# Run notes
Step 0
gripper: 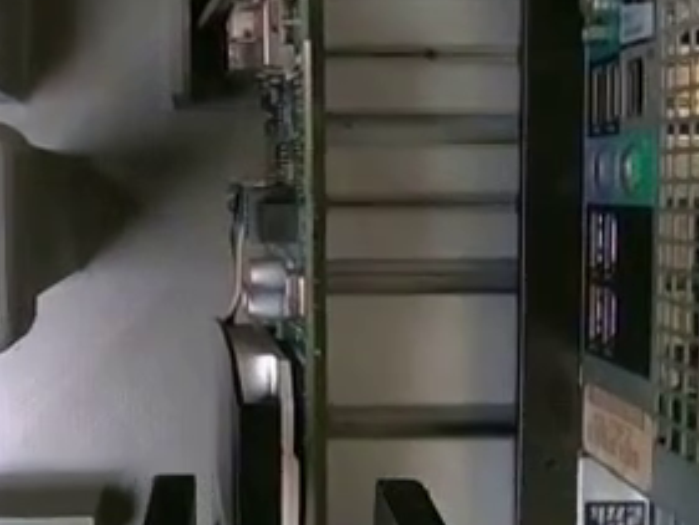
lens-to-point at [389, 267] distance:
268 mm
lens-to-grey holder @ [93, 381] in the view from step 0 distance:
255 mm
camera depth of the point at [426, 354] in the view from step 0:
270 mm
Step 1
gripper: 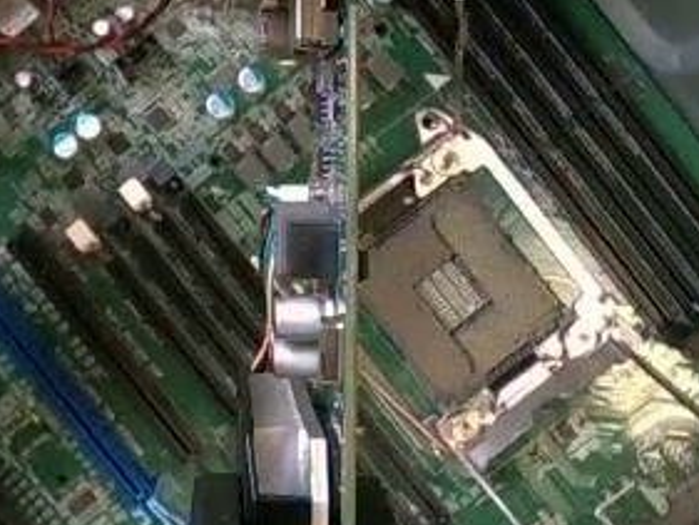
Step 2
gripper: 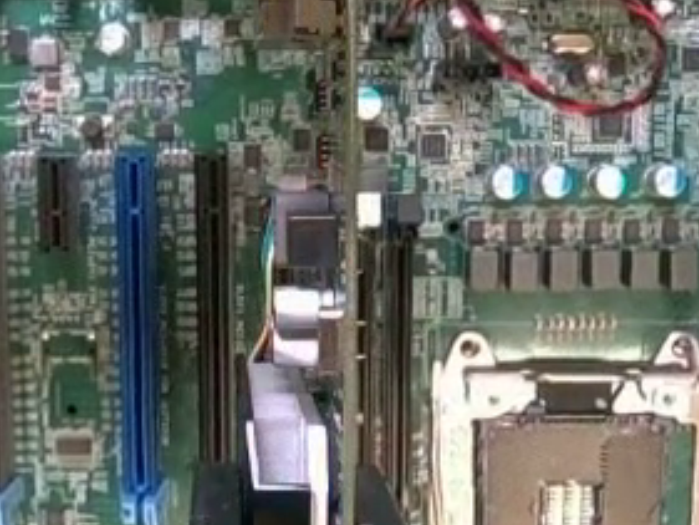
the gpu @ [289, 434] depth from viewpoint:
142 mm
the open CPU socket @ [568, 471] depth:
273 mm
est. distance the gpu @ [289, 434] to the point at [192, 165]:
125 mm
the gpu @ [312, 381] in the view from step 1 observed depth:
160 mm
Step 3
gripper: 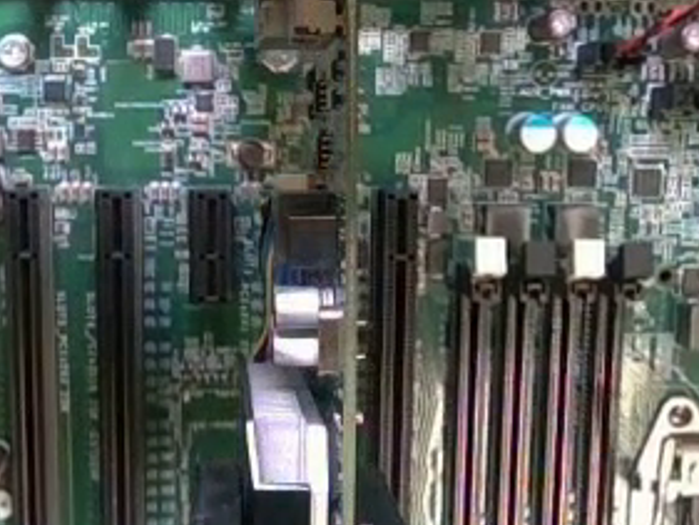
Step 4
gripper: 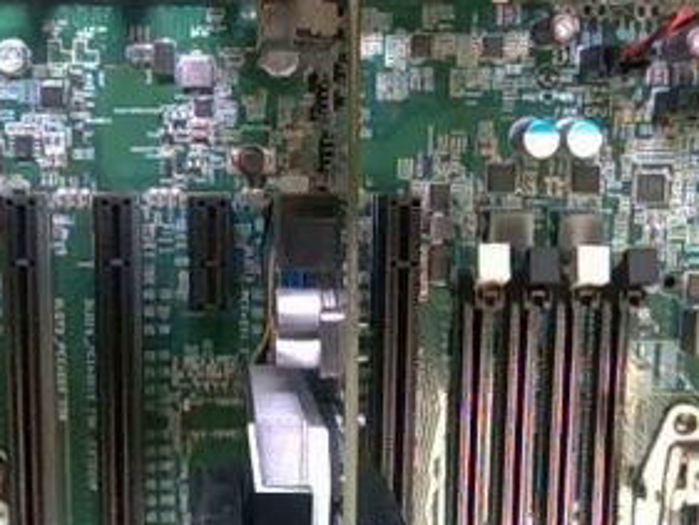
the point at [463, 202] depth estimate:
223 mm
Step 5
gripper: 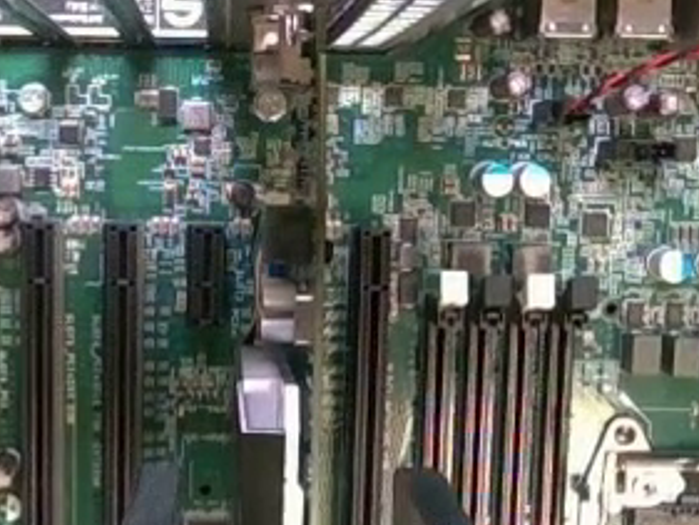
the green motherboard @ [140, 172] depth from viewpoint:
240 mm
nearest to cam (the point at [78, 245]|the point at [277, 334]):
The point at [277, 334]
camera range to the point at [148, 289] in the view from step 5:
243 mm
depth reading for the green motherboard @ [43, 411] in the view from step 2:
258 mm
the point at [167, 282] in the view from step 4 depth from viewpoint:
216 mm
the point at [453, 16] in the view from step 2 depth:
245 mm
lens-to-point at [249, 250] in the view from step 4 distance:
218 mm
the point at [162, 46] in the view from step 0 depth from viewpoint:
252 mm
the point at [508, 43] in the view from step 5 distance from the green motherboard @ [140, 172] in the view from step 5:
97 mm
